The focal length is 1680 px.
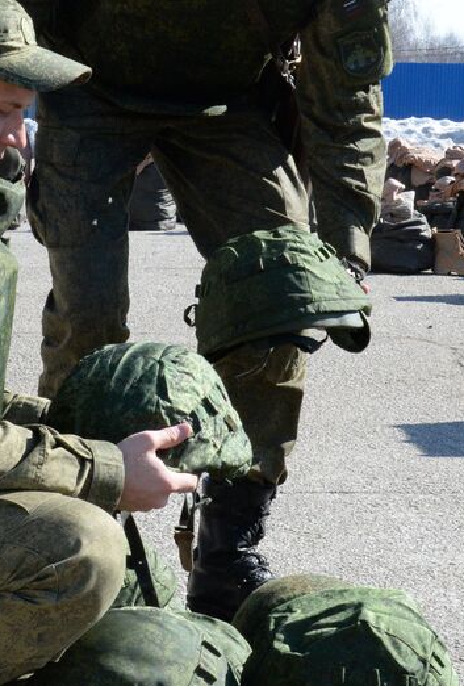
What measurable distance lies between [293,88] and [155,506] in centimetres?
212

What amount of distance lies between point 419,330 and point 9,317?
25.8 feet

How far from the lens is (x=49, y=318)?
466 centimetres

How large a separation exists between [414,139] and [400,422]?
28.0 meters

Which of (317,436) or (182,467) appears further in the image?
(317,436)

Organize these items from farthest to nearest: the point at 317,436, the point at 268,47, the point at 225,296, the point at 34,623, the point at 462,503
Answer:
the point at 317,436 → the point at 462,503 → the point at 268,47 → the point at 225,296 → the point at 34,623

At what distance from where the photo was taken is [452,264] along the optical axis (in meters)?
15.1

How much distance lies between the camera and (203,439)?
3.20 meters

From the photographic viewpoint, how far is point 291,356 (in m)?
4.36

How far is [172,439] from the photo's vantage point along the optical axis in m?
3.09

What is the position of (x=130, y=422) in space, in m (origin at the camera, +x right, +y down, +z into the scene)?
(-0.19, 0.15, 3.20)

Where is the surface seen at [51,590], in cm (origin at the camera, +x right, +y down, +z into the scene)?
(-31, 42, 289)

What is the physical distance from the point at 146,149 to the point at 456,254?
1057 centimetres

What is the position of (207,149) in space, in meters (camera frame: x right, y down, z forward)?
(-0.07, -0.55, 4.76)

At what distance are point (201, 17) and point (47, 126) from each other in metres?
0.53

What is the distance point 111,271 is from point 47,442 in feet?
5.62

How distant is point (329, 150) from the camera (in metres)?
4.68

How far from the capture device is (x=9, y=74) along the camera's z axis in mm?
2977

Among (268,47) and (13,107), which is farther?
(268,47)

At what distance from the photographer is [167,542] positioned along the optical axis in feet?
17.3

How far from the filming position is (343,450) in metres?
6.97

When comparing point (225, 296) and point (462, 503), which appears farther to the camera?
point (462, 503)

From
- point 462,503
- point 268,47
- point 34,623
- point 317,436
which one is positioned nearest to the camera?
point 34,623
